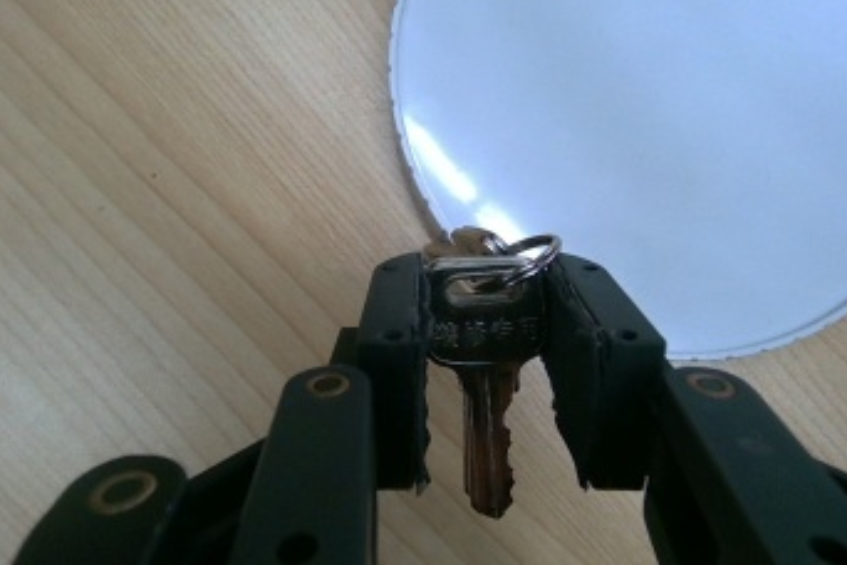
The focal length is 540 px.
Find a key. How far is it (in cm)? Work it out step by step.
Location: (486, 340)
Endpoints: (485, 255), (493, 515)
Span in the image = √((493 - 485)² + (515 - 255)²) = 260 px
Physical span ≈ 4.8 cm
Depth = focal length · physical span / span in the image = 540 · 4.8 / 260 = 10.0 cm
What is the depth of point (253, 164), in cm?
16.4
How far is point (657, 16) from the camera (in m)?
0.161
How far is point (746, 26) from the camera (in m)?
0.162
